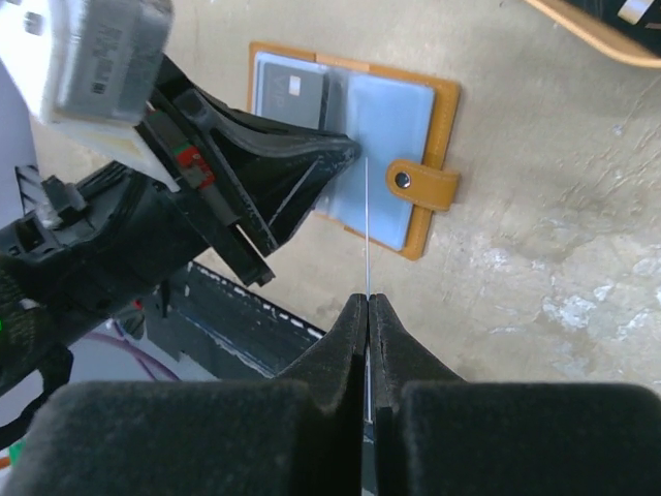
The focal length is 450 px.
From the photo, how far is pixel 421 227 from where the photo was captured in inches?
10.21

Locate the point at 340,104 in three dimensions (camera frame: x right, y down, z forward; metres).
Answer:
(0.006, -0.087, 0.274)

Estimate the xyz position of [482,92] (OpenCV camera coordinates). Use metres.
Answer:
(0.077, -0.079, 0.221)

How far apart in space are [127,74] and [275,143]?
0.275ft

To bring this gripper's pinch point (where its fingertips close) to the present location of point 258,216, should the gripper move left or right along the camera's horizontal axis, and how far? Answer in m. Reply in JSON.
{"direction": "left", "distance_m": 0.047}

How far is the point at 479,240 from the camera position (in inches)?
9.50

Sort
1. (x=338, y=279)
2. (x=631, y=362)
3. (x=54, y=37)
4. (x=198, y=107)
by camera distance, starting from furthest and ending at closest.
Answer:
(x=338, y=279) → (x=631, y=362) → (x=198, y=107) → (x=54, y=37)

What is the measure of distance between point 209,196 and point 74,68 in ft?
0.229

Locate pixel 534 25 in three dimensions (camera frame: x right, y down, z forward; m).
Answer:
(0.093, -0.102, 0.198)

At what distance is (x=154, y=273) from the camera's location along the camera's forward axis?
209 millimetres

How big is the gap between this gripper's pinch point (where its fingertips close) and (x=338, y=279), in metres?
0.174

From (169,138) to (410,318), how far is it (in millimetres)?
182

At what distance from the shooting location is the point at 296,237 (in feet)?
1.120

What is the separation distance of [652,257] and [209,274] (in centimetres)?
35.4

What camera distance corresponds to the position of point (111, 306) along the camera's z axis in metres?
0.206

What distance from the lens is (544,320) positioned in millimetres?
227

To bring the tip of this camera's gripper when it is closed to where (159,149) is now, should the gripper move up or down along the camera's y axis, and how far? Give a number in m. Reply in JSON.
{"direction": "up", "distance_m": 0.054}

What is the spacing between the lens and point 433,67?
0.236 metres

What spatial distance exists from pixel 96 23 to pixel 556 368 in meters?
0.245

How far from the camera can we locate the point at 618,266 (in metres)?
0.197

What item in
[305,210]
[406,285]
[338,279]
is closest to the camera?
[305,210]

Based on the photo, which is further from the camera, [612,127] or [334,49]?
[334,49]

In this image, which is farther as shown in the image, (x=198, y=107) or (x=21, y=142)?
(x=21, y=142)

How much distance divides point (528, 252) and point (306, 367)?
0.177 m

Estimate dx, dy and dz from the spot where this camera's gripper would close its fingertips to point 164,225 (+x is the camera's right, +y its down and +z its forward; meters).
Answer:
(-0.083, -0.027, 0.050)

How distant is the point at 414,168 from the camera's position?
0.777 ft

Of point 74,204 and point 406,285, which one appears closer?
point 74,204
